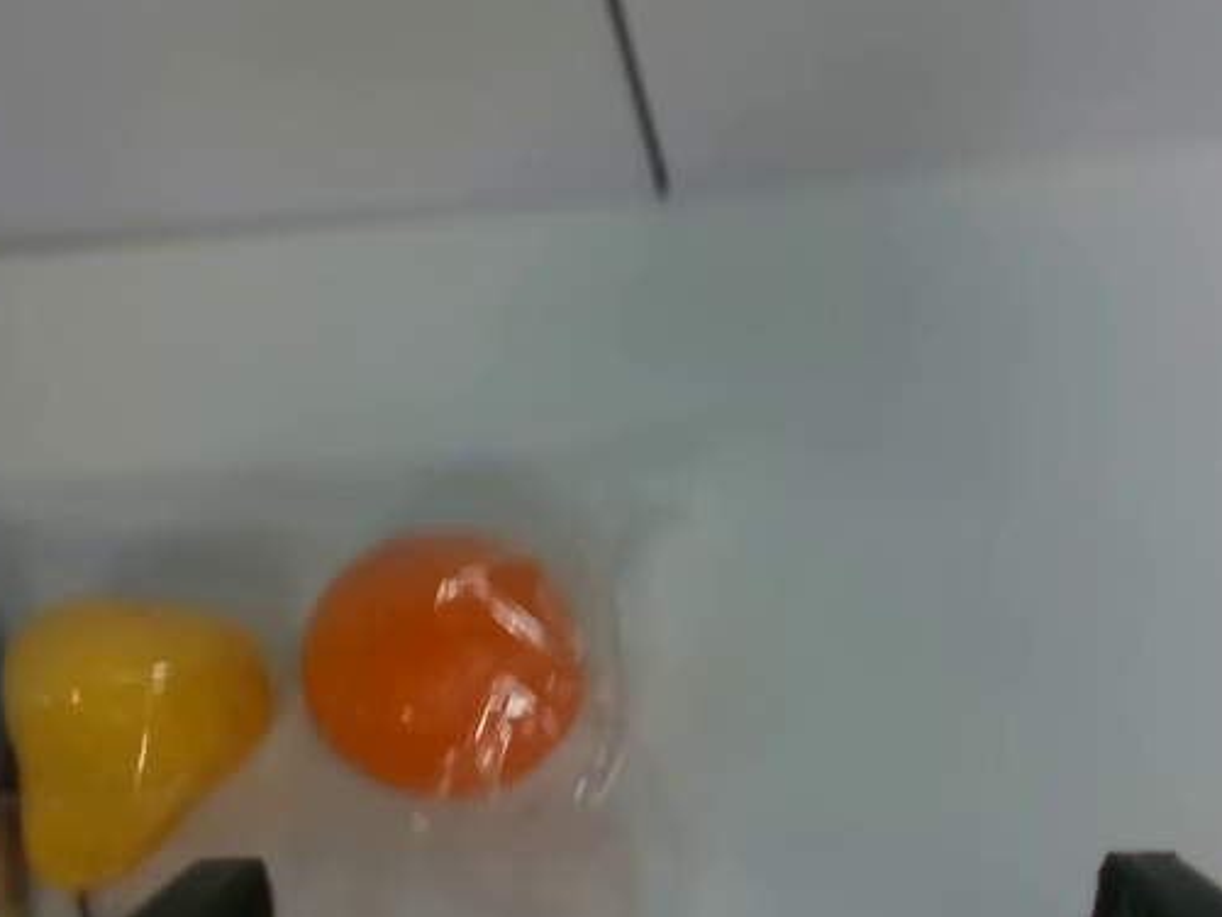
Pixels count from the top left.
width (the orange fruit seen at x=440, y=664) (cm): 7.9
